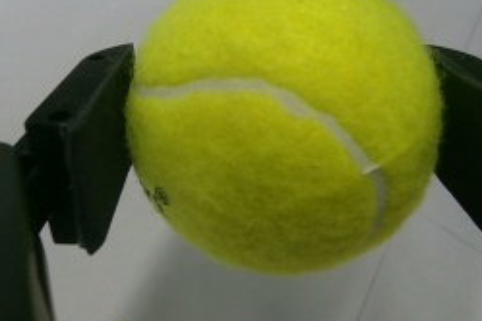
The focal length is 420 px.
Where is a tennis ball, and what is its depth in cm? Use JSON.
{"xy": [281, 111], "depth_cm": 7.5}
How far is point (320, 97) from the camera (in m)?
0.07
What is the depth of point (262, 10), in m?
0.08
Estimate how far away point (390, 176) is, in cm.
8.0
